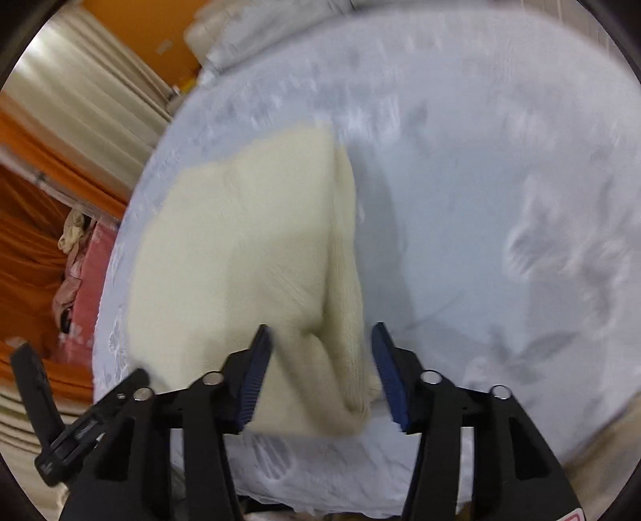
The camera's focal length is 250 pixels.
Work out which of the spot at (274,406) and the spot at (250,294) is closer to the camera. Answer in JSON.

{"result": "spot at (274,406)"}

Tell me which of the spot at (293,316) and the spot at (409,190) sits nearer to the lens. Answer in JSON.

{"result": "spot at (293,316)"}

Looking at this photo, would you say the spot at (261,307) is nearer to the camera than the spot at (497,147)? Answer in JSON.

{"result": true}

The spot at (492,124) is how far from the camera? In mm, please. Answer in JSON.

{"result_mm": 180}

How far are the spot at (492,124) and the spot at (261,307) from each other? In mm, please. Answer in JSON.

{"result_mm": 279}

